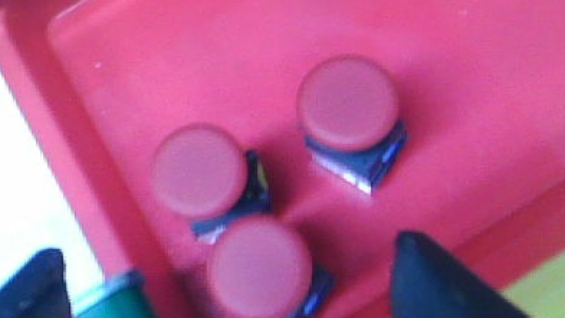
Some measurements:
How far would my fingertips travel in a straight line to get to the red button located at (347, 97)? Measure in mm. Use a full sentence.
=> Distance from the claw tips to the red button located at (347, 97) is estimated at 153 mm.
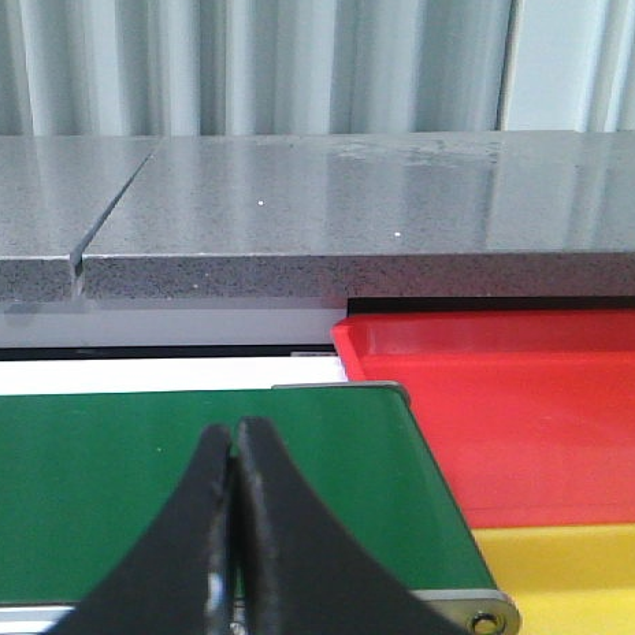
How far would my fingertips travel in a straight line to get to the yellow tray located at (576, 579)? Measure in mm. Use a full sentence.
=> Distance from the claw tips to the yellow tray located at (576, 579) is estimated at 283 mm.
